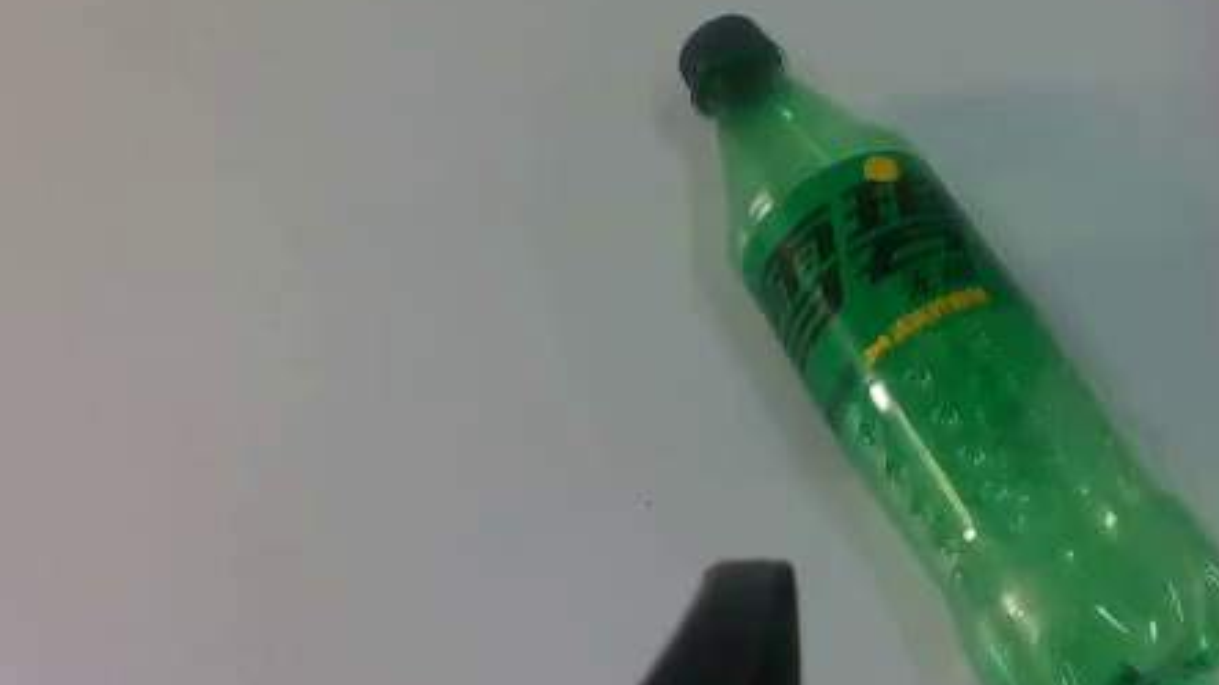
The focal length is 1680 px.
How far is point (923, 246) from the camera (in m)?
0.43
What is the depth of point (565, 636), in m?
0.42
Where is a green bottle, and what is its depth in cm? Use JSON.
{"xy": [1096, 606], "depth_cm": 37.7}
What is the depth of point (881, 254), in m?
0.43
